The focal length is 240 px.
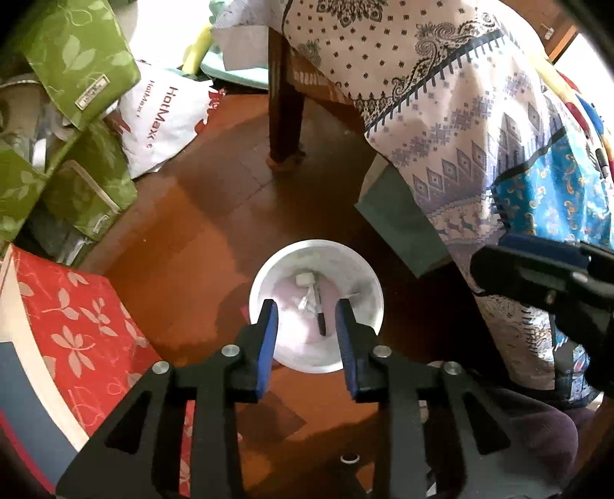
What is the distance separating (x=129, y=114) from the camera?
390 mm

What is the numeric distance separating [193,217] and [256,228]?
0.524 ft

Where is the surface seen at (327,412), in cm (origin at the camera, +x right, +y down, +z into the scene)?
(4.4, 36.6, 43.2)

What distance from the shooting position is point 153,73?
1.145 ft

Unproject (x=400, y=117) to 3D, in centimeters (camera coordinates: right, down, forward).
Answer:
(7.9, -11.0, 16.6)

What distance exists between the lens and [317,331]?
0.458 meters

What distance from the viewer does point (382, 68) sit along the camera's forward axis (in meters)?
0.170

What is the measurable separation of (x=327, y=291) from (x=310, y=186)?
10.31 inches

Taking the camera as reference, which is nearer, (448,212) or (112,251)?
(448,212)

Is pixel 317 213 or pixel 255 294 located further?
pixel 317 213

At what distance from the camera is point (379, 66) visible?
0.171 m

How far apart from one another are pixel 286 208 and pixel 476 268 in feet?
1.614

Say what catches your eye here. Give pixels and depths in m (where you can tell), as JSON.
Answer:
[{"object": "white round bin", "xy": [367, 276], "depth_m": 0.326}, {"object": "white plastic bag", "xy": [160, 114], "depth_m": 0.430}, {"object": "grey razor", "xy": [312, 295], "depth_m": 0.474}, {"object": "red flowered box", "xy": [65, 319]}, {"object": "wooden bed leg", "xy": [284, 108], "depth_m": 0.385}]

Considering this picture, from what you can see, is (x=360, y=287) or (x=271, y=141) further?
(x=271, y=141)

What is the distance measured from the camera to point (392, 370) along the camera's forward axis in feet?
0.215

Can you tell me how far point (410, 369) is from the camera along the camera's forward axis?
0.215 feet

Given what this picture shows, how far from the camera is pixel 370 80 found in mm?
186

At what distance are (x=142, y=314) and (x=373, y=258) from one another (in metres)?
0.561
